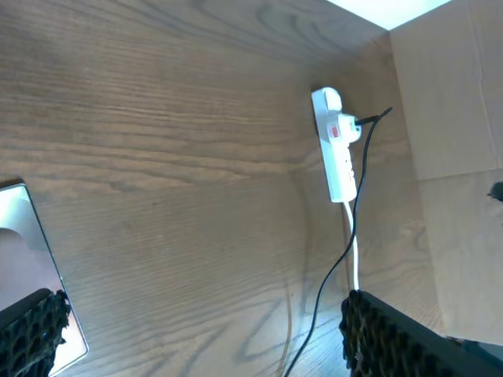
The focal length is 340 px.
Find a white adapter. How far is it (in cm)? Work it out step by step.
Position in the image: (339, 129)
Endpoints: (331, 88), (353, 198)
Apparent size = √((353 - 331)² + (198 - 88)²) = 112 px
Physical size ≈ 20.1 cm
Depth = focal length × physical size / apparent size = 340 × 20.1 / 112 = 61.0 cm
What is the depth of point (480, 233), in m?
0.803
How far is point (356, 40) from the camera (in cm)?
77.6
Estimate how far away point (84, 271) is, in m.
0.321
